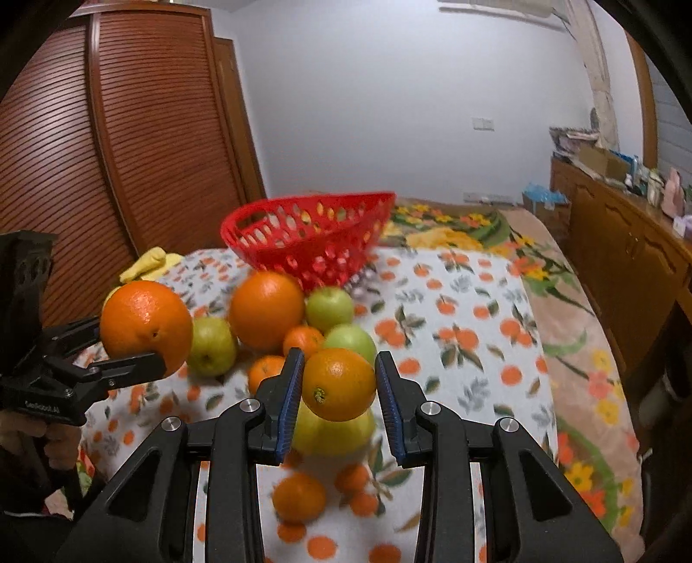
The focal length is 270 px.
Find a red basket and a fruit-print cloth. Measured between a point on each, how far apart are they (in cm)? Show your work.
Red basket: pixel (318, 239), depth ≈ 26.7 cm
Fruit-print cloth: pixel (453, 315), depth ≈ 27.9 cm
Offset in the image plane ≈ 16.9 cm
Depth offset = 27.9 - 26.7 = 1.2 cm
Total distance = √(offset in the image plane² + depth offset²) = √(16.9² + 1.2²) = 16.9 cm
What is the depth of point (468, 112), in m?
1.507
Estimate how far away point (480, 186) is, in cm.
182.9
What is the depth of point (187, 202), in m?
1.021
